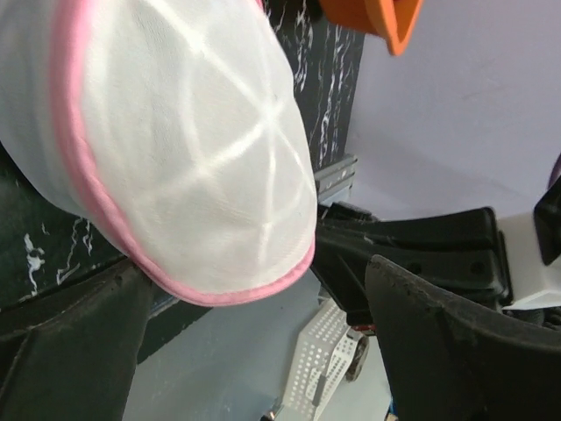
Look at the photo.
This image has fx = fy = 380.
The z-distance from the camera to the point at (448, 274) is 0.214 m.
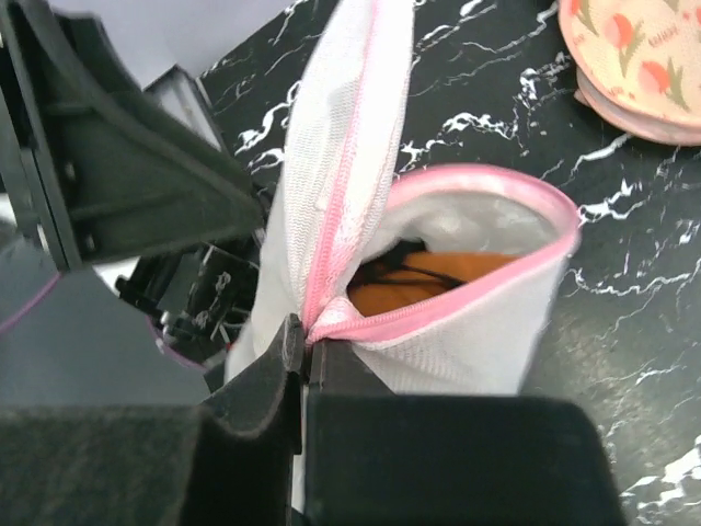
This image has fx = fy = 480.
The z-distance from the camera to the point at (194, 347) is 0.362 m.
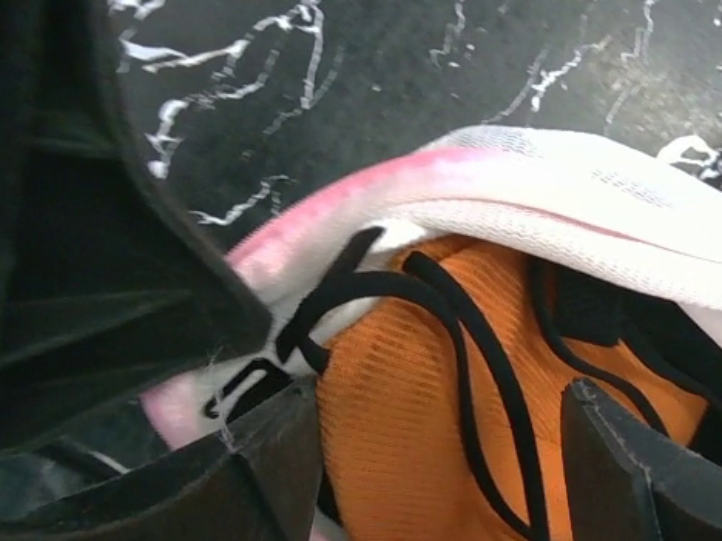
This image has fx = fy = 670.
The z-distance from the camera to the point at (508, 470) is 0.170 m.
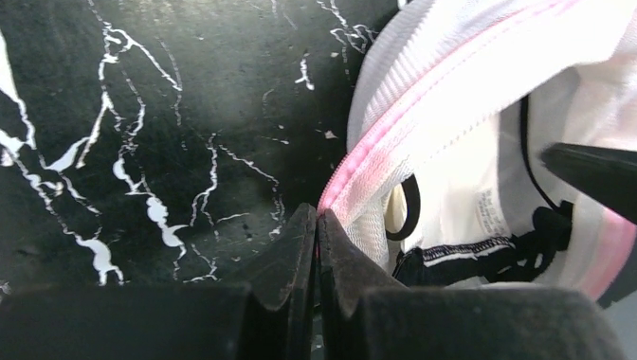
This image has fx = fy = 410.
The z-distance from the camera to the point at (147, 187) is 0.200 m.
